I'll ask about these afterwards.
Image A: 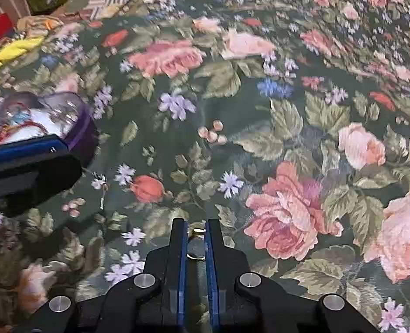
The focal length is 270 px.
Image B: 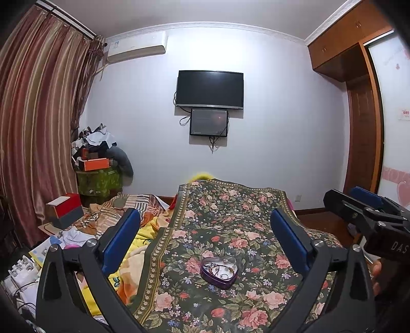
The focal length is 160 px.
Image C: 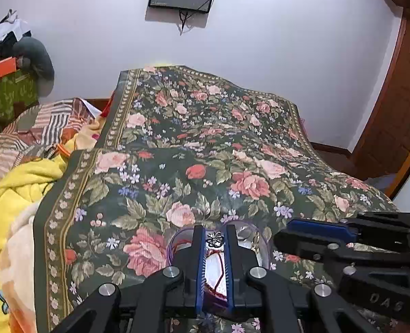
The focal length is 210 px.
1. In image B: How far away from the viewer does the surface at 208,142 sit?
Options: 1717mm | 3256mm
1717mm
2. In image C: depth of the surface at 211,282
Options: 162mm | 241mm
162mm
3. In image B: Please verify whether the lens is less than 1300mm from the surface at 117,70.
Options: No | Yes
No
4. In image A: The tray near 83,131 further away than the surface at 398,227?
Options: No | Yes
Yes
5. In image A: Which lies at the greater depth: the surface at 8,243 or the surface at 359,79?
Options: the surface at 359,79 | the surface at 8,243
the surface at 359,79
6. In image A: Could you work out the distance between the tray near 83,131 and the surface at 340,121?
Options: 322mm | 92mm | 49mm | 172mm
172mm
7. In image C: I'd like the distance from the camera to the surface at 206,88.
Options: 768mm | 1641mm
768mm
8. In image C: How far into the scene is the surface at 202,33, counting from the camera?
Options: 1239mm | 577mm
1239mm
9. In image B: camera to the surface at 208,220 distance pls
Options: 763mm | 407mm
763mm
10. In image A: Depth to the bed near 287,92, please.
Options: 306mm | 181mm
181mm
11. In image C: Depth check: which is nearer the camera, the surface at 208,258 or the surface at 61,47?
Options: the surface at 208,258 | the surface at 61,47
the surface at 208,258
